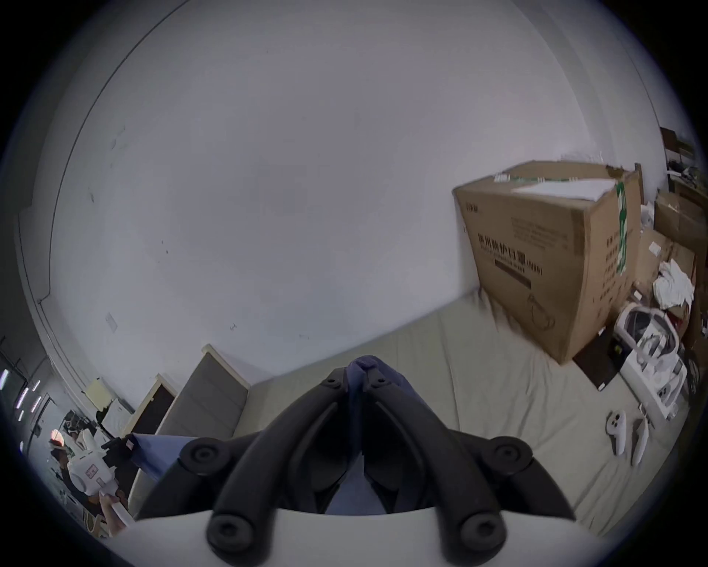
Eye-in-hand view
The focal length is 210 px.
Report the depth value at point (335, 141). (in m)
The depth is 0.662 m.
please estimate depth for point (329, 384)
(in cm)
Around 8.9 cm.
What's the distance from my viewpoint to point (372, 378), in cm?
Approximately 9.2 cm.
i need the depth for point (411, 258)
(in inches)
I'd estimate 34.2 in.
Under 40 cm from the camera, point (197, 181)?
No.
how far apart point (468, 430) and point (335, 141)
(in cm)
~104.6 cm
